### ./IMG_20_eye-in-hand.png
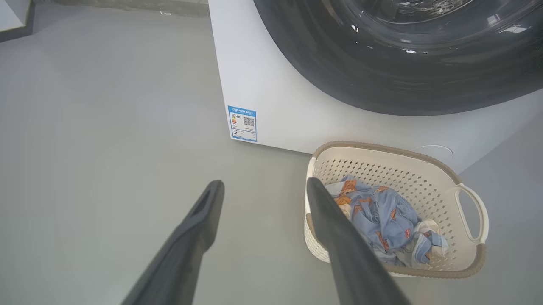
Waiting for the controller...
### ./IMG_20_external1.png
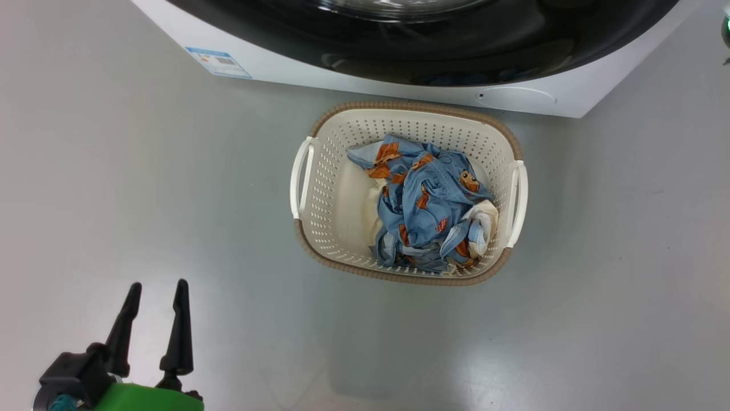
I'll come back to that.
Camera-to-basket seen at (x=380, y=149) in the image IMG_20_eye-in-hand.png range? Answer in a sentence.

Relative to the camera, the basket seen at (x=380, y=149) in the image IMG_20_eye-in-hand.png sits at a depth of 411 millimeters.

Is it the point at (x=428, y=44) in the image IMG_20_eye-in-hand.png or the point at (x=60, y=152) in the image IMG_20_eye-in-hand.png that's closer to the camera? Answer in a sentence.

In the comparison between the point at (x=428, y=44) in the image IMG_20_eye-in-hand.png and the point at (x=60, y=152) in the image IMG_20_eye-in-hand.png, the closer to the camera is the point at (x=428, y=44) in the image IMG_20_eye-in-hand.png.

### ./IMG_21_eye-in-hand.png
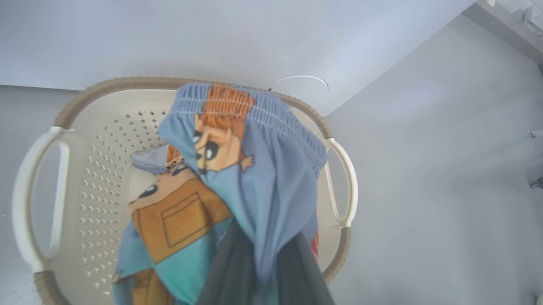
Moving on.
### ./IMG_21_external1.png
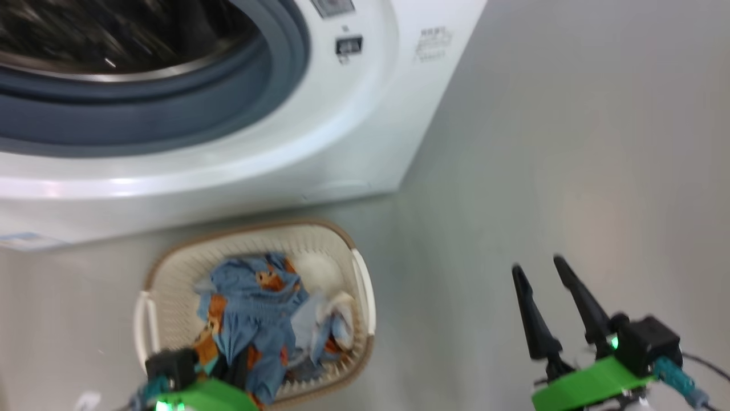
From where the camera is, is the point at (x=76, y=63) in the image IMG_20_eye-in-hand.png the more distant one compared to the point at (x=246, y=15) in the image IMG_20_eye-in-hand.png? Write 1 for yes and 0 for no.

1

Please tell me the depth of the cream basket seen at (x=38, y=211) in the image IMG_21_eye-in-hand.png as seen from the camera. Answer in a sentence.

In camera coordinates, the cream basket seen at (x=38, y=211) in the image IMG_21_eye-in-hand.png has a depth of 231 millimeters.

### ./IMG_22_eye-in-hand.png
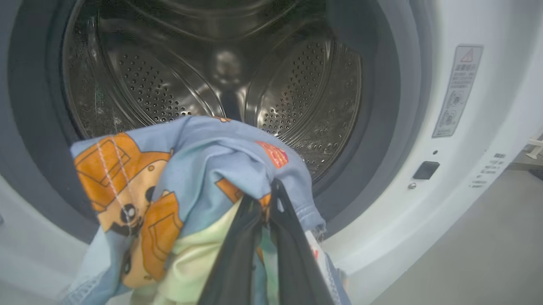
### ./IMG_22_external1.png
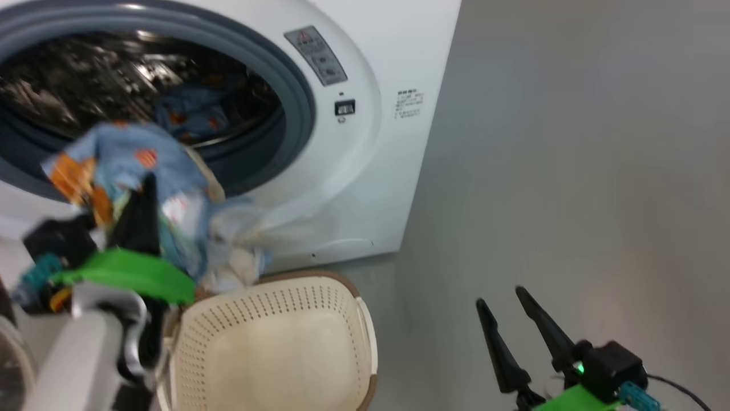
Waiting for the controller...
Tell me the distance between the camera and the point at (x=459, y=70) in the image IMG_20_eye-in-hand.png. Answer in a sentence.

Looking through the camera, the point at (x=459, y=70) in the image IMG_20_eye-in-hand.png is about 272 millimeters away.

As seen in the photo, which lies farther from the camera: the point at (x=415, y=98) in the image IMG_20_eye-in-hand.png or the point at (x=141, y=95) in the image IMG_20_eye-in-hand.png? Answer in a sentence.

Between the point at (x=415, y=98) in the image IMG_20_eye-in-hand.png and the point at (x=141, y=95) in the image IMG_20_eye-in-hand.png, the more distant from the lens is the point at (x=141, y=95) in the image IMG_20_eye-in-hand.png.

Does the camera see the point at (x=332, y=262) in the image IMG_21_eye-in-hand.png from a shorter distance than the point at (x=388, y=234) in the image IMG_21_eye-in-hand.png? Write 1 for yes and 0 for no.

1

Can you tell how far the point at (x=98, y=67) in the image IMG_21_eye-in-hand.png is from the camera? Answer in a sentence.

By my estimate, the point at (x=98, y=67) in the image IMG_21_eye-in-hand.png is 235 millimeters from the camera.

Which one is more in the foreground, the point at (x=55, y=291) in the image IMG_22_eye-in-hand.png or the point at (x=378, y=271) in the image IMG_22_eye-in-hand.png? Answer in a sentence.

Out of the point at (x=55, y=291) in the image IMG_22_eye-in-hand.png and the point at (x=378, y=271) in the image IMG_22_eye-in-hand.png, closest to the camera is the point at (x=55, y=291) in the image IMG_22_eye-in-hand.png.

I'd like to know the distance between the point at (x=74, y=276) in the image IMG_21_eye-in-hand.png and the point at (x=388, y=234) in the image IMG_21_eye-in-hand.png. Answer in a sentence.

The real-world distance between the point at (x=74, y=276) in the image IMG_21_eye-in-hand.png and the point at (x=388, y=234) in the image IMG_21_eye-in-hand.png is approximately 494 millimeters.

